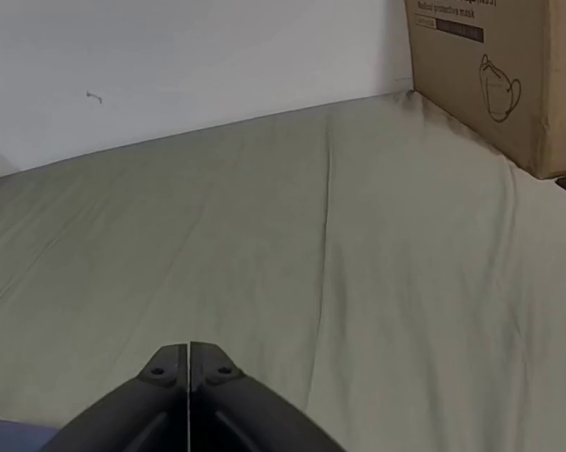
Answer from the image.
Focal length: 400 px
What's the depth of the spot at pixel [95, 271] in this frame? 58.2 cm
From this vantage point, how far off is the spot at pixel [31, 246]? 67.2 cm
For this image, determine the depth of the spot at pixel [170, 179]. 83.7 cm
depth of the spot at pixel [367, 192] 67.3 cm
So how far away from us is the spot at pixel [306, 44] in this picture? 104.4 cm
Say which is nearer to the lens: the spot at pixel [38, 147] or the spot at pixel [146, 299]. The spot at pixel [146, 299]
